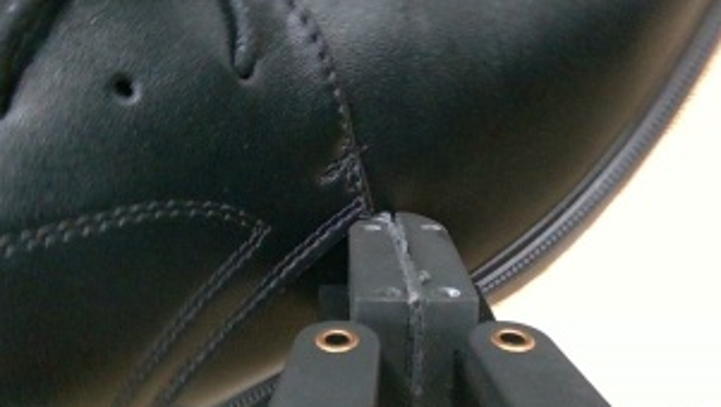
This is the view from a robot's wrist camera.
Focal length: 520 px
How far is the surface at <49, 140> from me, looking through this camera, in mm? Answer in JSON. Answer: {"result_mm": 98}
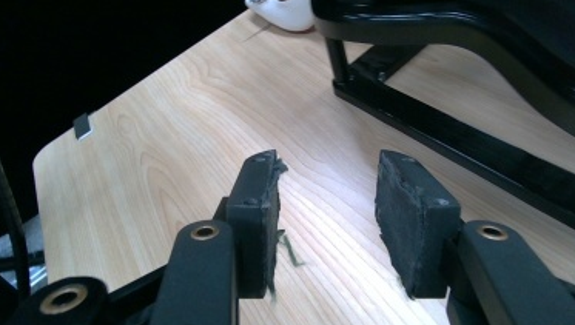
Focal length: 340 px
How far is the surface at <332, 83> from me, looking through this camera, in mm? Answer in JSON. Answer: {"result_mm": 327}
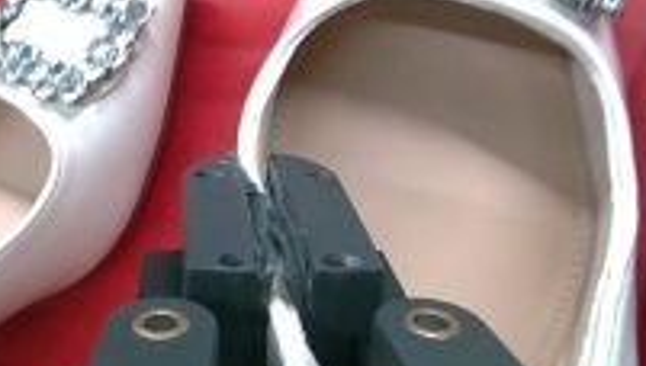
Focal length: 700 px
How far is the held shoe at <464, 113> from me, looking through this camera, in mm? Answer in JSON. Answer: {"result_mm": 176}
